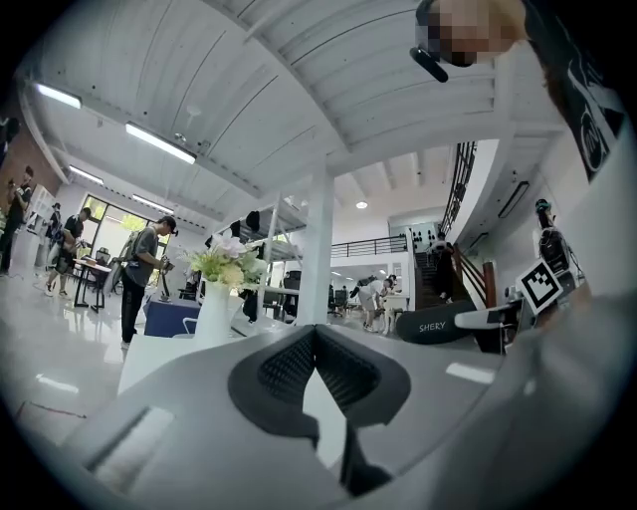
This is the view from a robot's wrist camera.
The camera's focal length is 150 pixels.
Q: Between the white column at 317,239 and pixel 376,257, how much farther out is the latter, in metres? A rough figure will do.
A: Pixel 376,257 is farther by 5.5 m.
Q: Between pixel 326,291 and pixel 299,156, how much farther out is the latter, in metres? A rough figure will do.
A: Pixel 299,156 is farther by 0.5 m.
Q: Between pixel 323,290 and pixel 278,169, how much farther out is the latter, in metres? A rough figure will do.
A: Pixel 278,169 is farther by 0.8 m.
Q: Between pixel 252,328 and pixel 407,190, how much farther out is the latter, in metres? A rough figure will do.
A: Pixel 407,190 is farther by 5.1 m.
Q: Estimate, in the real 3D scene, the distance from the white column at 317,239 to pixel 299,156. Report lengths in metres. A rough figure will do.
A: About 1.4 m.
